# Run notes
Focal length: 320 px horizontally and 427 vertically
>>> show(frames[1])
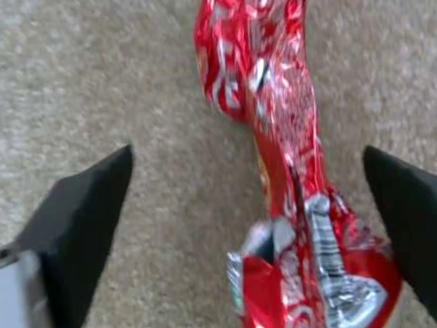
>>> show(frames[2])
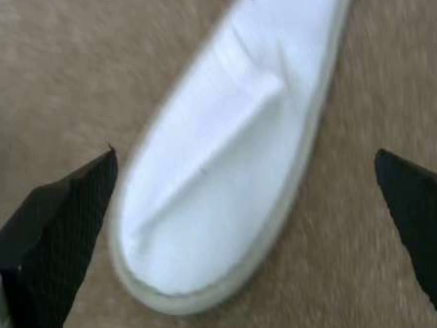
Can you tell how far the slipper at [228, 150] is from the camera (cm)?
approx. 20.2 centimeters

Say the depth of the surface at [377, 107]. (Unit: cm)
approx. 20.7 centimeters

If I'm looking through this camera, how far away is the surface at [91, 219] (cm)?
approx. 10.2 centimeters

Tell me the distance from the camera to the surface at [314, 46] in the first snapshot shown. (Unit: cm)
approx. 15.6 centimeters

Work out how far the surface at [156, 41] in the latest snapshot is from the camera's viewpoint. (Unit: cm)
approx. 26.9 centimeters

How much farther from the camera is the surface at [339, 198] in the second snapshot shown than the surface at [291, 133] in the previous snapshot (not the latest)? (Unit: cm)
8.4 centimeters

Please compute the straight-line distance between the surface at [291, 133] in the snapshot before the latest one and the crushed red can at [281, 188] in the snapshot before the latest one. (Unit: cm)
approx. 1.5 centimeters

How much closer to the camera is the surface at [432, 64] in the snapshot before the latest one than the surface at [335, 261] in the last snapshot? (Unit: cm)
3.9 centimeters

